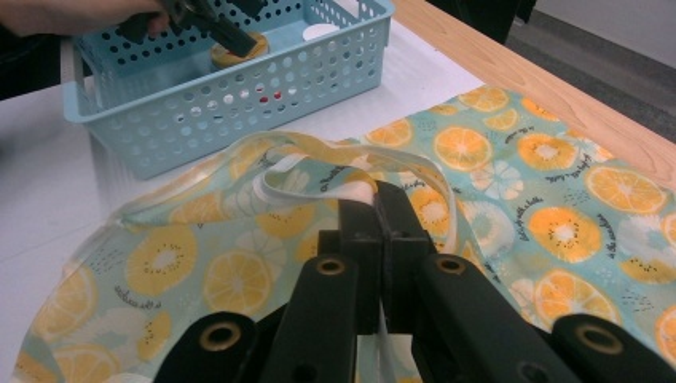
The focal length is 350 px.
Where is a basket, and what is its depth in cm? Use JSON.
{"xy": [165, 109], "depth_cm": 28.0}
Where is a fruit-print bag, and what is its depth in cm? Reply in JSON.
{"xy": [200, 251], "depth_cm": 25.9}
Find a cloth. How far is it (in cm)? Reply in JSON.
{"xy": [531, 203], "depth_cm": 27.2}
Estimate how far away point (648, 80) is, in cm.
130.8
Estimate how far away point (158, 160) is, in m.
0.314
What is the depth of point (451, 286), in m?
0.066
